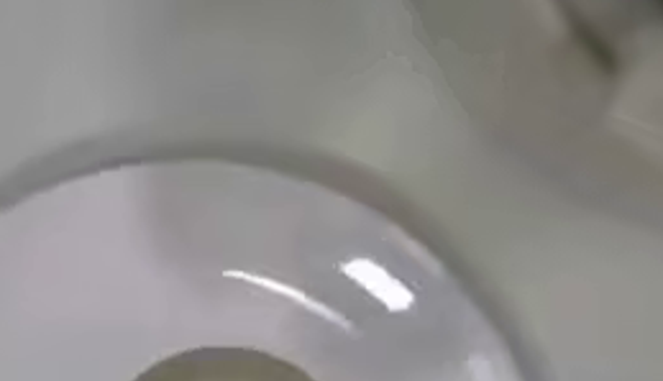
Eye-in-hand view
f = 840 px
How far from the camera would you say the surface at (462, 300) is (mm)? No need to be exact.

380mm

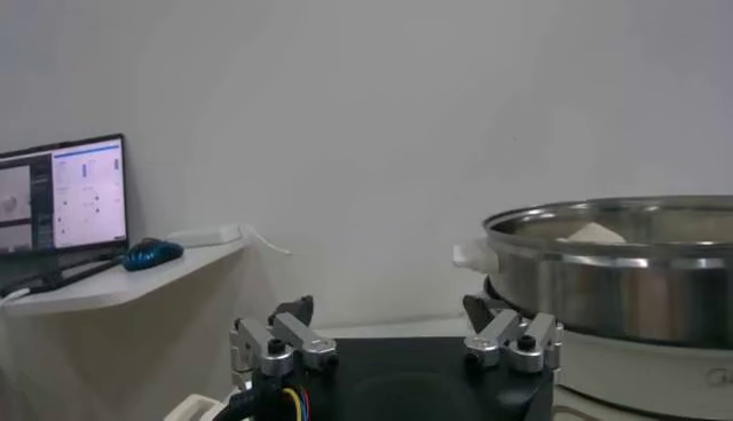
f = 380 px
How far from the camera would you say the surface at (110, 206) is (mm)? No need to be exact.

741mm

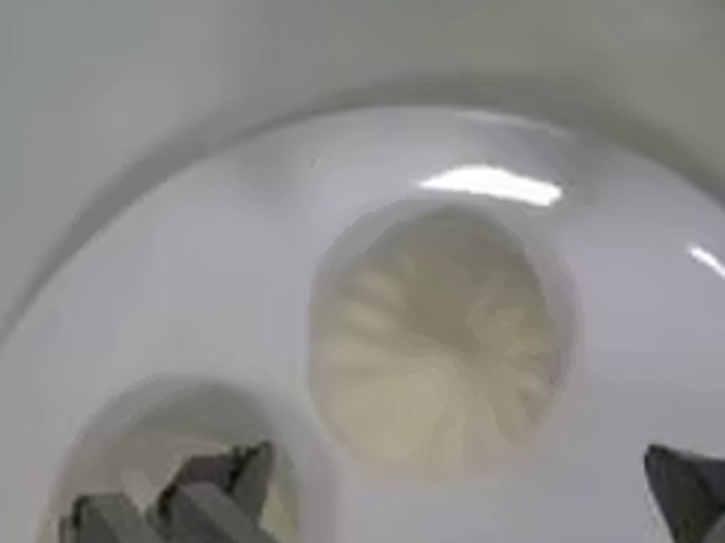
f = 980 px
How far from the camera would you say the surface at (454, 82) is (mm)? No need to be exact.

354mm

